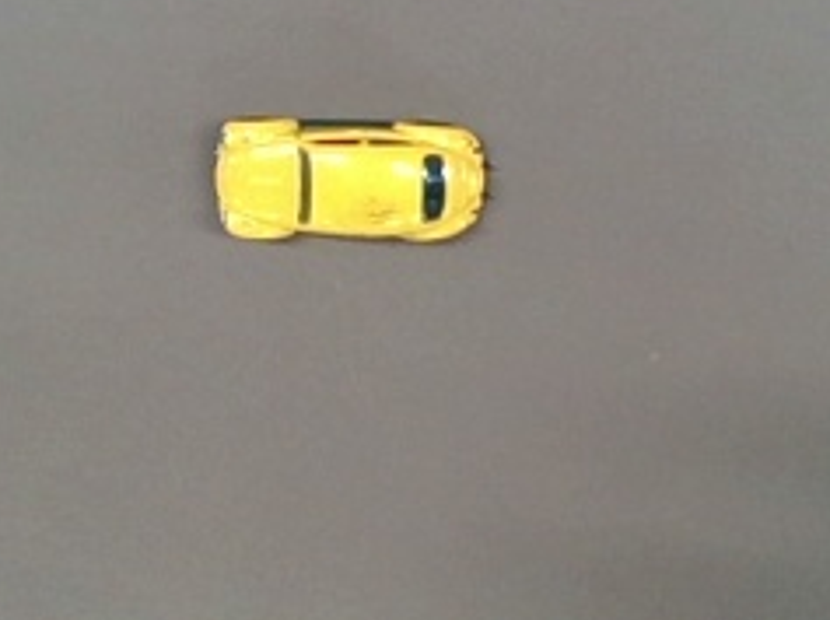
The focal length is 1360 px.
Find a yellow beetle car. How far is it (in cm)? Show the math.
Position in the image: (397, 180)
Opposite edges: (218, 180), (485, 180)
Size in the image = 485 − 218 = 267 px
Real size ≈ 10.3 cm
Distance = focal length × real size ÷ size in the image = 1360 × 10.3 ÷ 267 = 52.5 cm
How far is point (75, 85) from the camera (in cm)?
55.2
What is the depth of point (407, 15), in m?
0.54
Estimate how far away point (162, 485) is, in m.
0.58
